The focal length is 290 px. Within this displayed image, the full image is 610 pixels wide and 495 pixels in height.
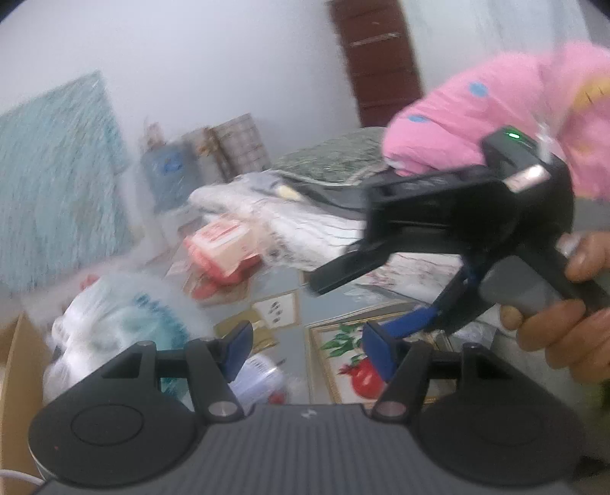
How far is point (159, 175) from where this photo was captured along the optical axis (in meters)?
1.50

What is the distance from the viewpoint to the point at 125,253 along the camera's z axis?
161.9 cm

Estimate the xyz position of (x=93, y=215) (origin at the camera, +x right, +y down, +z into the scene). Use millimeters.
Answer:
(-1343, -278, 1428)

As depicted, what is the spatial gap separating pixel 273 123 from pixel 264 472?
7.759 ft

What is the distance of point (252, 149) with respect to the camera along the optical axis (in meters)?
1.84

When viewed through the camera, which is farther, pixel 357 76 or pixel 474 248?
pixel 357 76

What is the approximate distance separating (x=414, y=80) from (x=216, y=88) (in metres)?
1.73

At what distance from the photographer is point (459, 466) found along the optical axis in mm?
38

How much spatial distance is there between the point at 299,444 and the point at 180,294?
28.7cm

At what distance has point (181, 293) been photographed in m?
0.31

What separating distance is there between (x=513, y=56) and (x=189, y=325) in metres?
0.94

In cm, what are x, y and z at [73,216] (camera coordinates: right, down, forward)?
(-145.4, -26.9, 133.0)

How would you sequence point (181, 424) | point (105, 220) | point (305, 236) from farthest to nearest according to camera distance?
point (105, 220) > point (305, 236) > point (181, 424)

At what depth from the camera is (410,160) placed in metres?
0.56

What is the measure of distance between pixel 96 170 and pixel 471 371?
6.506 ft

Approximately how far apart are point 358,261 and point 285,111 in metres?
2.37

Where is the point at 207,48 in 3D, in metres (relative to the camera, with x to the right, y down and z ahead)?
(-0.743, -1.570, 1.613)

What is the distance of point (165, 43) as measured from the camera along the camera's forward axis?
4.614 ft

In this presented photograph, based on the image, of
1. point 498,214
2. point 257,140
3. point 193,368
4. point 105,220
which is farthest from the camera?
point 257,140

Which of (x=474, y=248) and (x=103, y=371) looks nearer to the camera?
(x=103, y=371)

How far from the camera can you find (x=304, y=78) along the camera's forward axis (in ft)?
7.25

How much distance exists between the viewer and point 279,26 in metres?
1.93

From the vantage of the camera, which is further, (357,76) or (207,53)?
(357,76)
